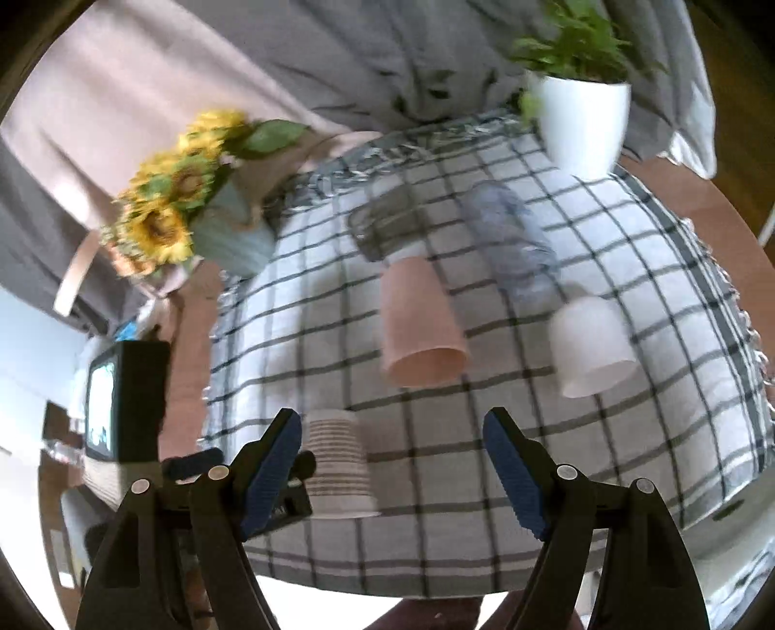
Q1. If a tracker's offset is estimated x minus true x (rightward positive), and it put the estimate on the pink cup at x=424, y=342 when the truth was the white cup at x=593, y=353, is the offset positive or negative?
A1. negative

Q2. Pick the item nearer the photo's right edge: the white cup at x=593, y=353 or the pink cup at x=424, y=342?
A2. the white cup

